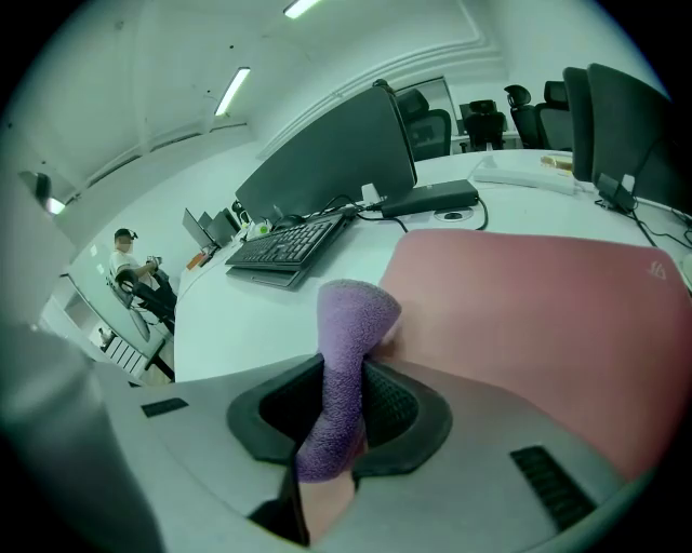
Can you see whether pixel (305, 280) or the cloth located at (354, 325) is farther from the camera? Answer in a sentence. Looking at pixel (305, 280) and the cloth located at (354, 325), the one further back is pixel (305, 280).
how far away is pixel (340, 265) from the camera in this shot
Answer in a sentence. Looking through the camera, pixel (340, 265) is about 25.4 centimetres away.
Depth estimate for pixel (403, 323), please. Answer in a sentence. The photo places pixel (403, 323) at a depth of 13.4 centimetres.
